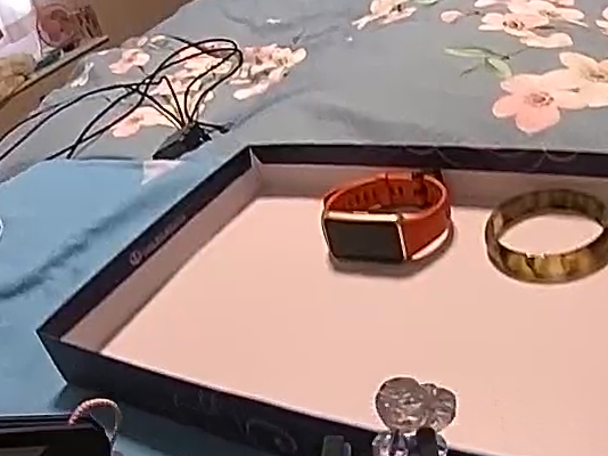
Would pulling the box at x=606, y=399 to the left bring it closer to the centre of the photo?
1) no 2) yes
=> 2)
Where should a highlight box go to cover the box at x=606, y=399, left or right?
1) right 2) left
=> 1)
